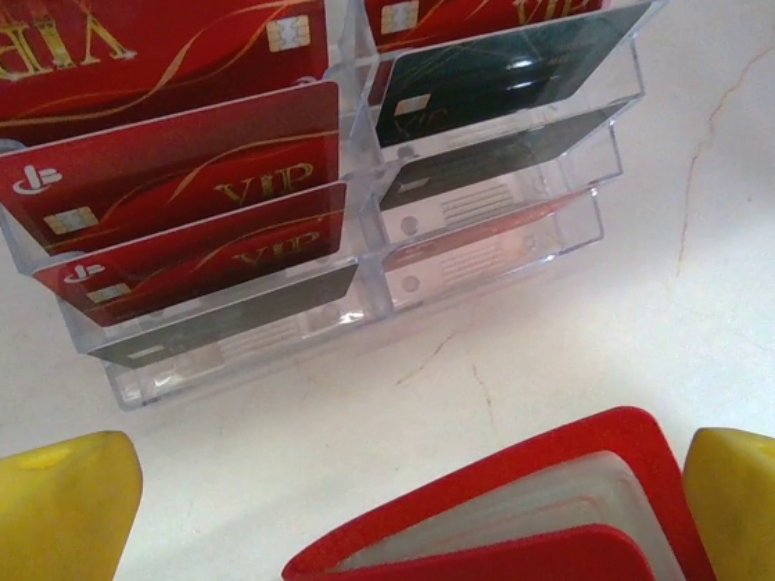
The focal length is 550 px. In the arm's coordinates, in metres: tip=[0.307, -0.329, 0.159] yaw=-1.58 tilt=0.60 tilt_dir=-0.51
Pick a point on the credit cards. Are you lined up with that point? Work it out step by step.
Credit cards: at (193, 160)
Spot straight below the gripper: (305, 363)
Offset right in the image: about -0.040 m
Offset up in the image: about 0.064 m
Image right, in the arm's axes = (cos(yaw), sin(yaw)) = (cos(-1.58), sin(-1.58)) = (-0.009, -1.000)
Image up, in the arm's axes = (-sin(yaw), cos(yaw)) = (1.000, -0.009)
Move = offset right * image right + offset up * image up = -0.040 * (-0.009, -1.000) + 0.064 * (1.000, -0.009) = (0.064, 0.039) m
Target = tip + move = (0.307, -0.329) + (0.064, 0.039) = (0.371, -0.290) m
Length of the move = sqrt(0.064^2 + 0.039^2) = 0.075 m
Lined up (within 0.02 m)? 0.075 >= 0.02, so no
